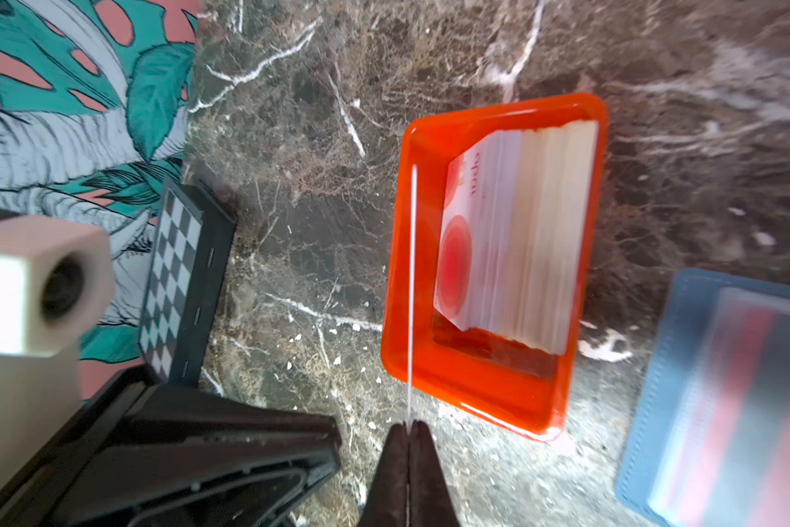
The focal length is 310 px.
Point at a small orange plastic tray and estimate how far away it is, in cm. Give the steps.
Pixel: (515, 398)
Endpoints: (391, 243), (586, 270)
Size in pixels = √((586 - 391)² + (270 - 243)²) = 197 px
Physical size ≈ 9.5 cm
Depth = focal length × physical size / size in pixels = 310 × 9.5 / 197 = 14.9 cm
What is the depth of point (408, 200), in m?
0.172
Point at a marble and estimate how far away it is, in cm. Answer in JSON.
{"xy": [714, 62], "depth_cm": 12.8}
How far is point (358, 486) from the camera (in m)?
0.245
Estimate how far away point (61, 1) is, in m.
0.368
